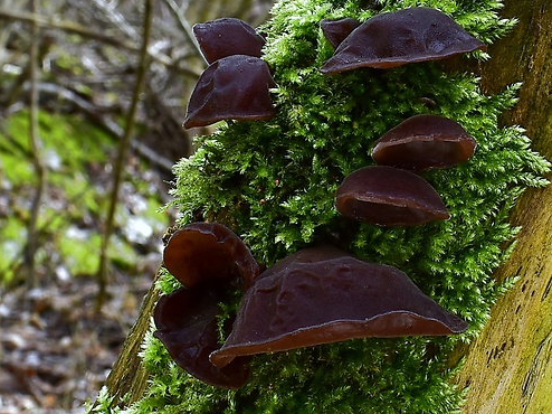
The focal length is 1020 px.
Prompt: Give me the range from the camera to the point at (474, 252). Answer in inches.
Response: 11.9 in

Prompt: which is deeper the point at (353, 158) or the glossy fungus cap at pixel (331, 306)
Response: The point at (353, 158)

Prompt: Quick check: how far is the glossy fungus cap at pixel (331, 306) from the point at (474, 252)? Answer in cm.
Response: 6.4 cm

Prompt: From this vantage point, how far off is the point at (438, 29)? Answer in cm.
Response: 29.3 cm

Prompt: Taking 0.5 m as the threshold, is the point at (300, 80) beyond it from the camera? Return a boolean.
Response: False

